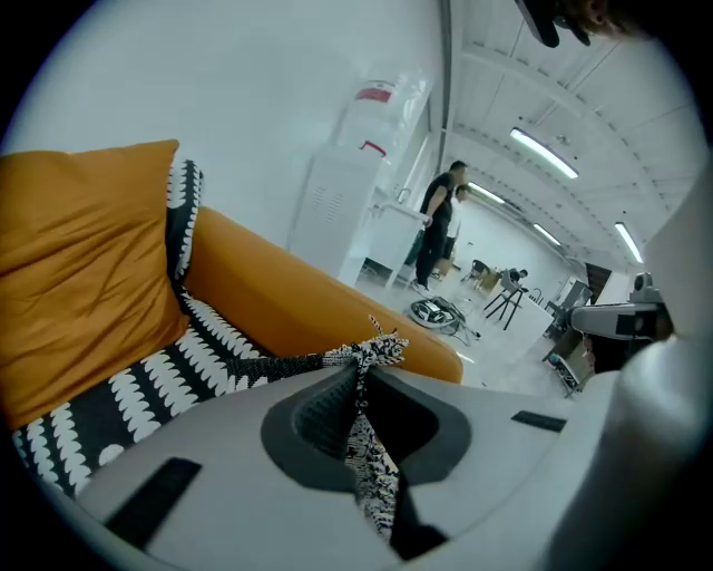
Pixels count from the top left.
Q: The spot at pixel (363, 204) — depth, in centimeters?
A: Roughly 55.6 centimeters.
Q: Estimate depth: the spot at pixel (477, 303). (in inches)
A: 98.6 inches, roughly.
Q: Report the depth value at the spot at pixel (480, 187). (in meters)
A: Its depth is about 3.524 meters.
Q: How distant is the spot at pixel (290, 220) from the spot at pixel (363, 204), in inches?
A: Just about 13.3 inches.
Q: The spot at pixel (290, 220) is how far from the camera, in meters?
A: Estimated at 0.678 meters.
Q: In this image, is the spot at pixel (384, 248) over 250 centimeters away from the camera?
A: No
